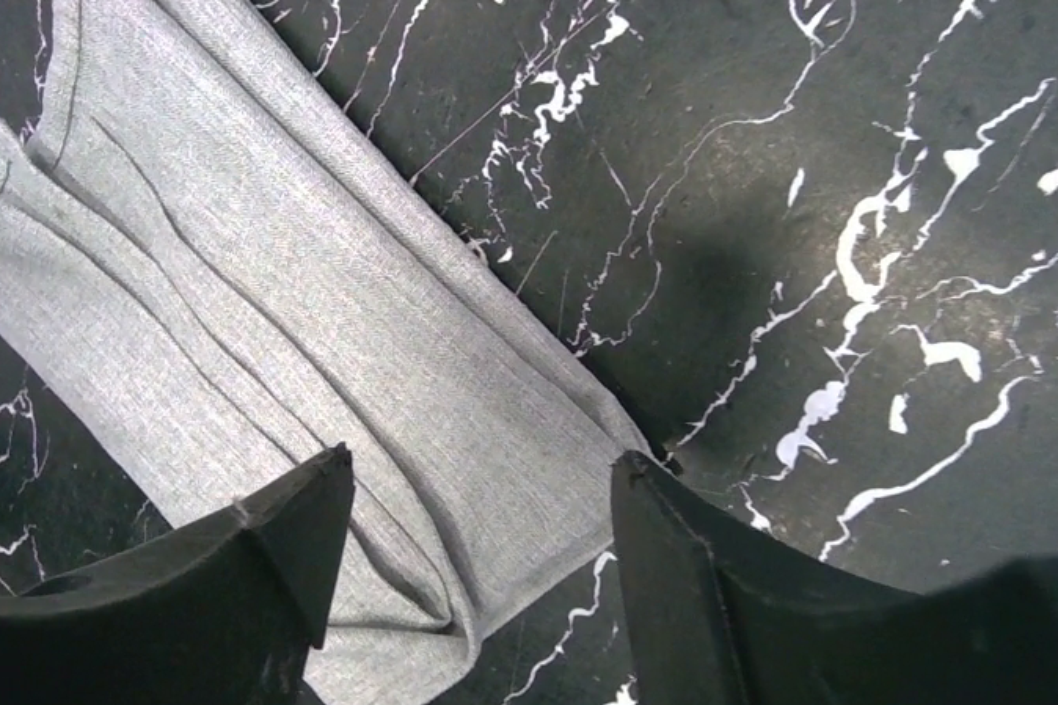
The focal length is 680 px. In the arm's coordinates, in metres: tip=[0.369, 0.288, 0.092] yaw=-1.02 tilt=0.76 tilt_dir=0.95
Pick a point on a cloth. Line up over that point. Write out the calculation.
Cloth: pixel (193, 247)
Where the gripper would land: (562, 399)
Gap right in the image: about -0.135 m
Gap up in the image: about 0.049 m
Image right, in the arm's axes = (cos(yaw), sin(yaw)) = (cos(-1.02), sin(-1.02)) = (0.523, -0.852)
Image up, in the arm's axes = (-sin(yaw), cos(yaw)) = (0.852, 0.523)
Move = gap right * image right + gap up * image up = -0.135 * (0.523, -0.852) + 0.049 * (0.852, 0.523) = (-0.029, 0.141) m
Target = tip + move = (0.369, 0.288) + (-0.029, 0.141) = (0.340, 0.429) m
Length of the move = sqrt((-0.029)^2 + 0.141^2) = 0.144 m
Lined up before moving (within 0.02 m)? 0.144 >= 0.02, so no
